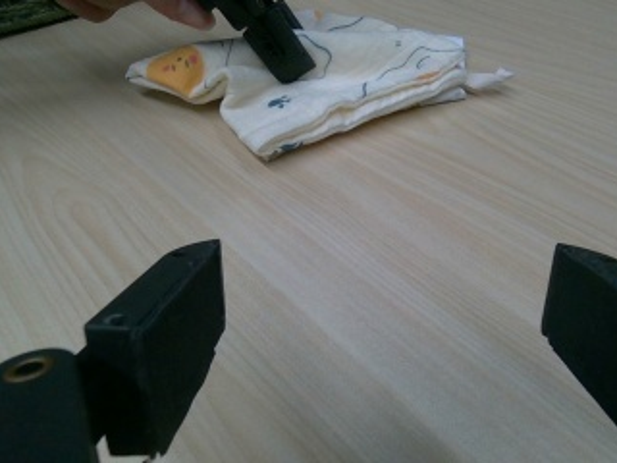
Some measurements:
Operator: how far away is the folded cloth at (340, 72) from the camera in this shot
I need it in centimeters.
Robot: 25.7 centimeters
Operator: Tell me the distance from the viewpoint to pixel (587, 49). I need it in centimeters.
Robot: 28.9 centimeters
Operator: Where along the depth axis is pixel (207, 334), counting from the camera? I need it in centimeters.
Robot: 8.8 centimeters
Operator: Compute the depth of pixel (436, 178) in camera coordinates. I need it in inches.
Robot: 8.2 inches
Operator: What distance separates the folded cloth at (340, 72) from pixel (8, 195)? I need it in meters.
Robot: 0.189 meters
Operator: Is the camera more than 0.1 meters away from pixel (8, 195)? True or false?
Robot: true
